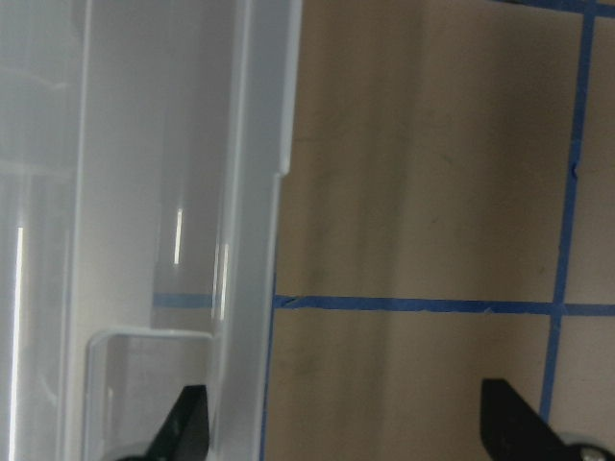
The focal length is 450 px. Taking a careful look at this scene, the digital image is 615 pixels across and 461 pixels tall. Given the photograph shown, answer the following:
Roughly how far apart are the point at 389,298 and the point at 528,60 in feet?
0.698

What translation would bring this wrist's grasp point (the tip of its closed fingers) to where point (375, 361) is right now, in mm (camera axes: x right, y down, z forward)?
(40, 45, 190)

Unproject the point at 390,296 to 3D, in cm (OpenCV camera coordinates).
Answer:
(6.3, 5.1, 34.6)

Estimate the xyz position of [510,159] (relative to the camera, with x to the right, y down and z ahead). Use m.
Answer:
(0.157, -0.055, 0.349)

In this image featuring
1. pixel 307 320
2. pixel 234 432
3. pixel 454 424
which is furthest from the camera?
pixel 454 424

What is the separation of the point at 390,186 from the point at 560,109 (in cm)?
15.1

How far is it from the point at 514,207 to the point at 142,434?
309 mm

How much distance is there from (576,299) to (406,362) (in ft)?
0.500

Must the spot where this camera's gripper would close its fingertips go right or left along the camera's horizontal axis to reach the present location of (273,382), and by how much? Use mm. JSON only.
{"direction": "left", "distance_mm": 39}

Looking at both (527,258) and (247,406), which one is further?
(527,258)

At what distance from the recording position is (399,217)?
1.119 ft

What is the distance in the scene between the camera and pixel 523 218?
35.6 cm

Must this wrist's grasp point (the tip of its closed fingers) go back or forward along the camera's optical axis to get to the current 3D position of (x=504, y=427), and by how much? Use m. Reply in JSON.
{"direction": "back", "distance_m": 0.033}

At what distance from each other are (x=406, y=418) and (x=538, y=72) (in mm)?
291

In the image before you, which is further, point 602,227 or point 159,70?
point 602,227

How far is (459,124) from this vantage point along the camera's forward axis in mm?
341

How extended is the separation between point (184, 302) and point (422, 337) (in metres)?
0.184

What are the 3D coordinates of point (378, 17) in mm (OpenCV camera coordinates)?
(50, -154, 324)

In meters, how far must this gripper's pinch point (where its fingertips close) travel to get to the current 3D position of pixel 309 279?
0.177

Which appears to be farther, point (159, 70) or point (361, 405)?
point (361, 405)

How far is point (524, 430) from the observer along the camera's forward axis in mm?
115

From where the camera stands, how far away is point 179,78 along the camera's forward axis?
30.2 cm

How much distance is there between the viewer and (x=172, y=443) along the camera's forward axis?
0.366ft

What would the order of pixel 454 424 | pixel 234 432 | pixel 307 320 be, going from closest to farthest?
1. pixel 234 432
2. pixel 307 320
3. pixel 454 424

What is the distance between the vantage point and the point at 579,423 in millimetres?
383

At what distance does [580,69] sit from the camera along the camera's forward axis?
0.350 metres

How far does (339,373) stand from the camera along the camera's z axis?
0.346 meters
